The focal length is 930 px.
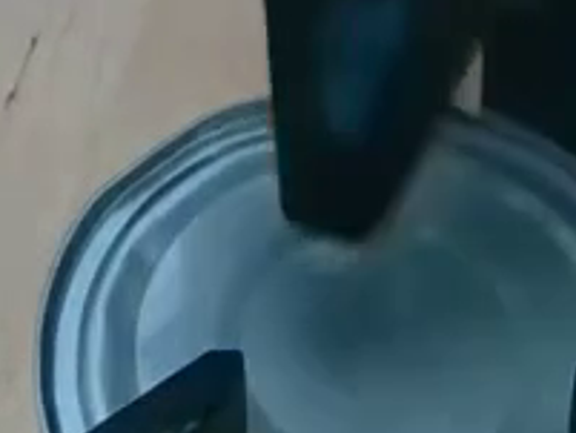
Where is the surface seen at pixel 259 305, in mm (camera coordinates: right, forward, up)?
(-3, 110, -11)

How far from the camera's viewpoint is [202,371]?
0.322ft

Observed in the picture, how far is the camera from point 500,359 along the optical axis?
0.358 ft

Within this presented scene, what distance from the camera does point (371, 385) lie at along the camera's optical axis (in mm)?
106

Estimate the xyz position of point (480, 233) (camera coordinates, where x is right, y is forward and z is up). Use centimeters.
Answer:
(2.5, 11.8, -0.2)

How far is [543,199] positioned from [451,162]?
1.3 cm

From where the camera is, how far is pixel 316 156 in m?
0.10

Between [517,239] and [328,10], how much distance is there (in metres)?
0.04

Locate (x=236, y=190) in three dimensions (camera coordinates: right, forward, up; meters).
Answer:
(-0.006, 0.117, 0.003)

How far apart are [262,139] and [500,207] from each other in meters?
0.03

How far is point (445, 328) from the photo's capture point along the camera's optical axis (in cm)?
11.1

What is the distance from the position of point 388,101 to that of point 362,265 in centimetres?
2.4

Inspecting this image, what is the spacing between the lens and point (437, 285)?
0.374 ft

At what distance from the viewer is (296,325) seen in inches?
4.30

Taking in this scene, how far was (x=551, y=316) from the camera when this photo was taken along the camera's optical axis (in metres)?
0.11

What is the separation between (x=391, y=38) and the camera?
9.9cm
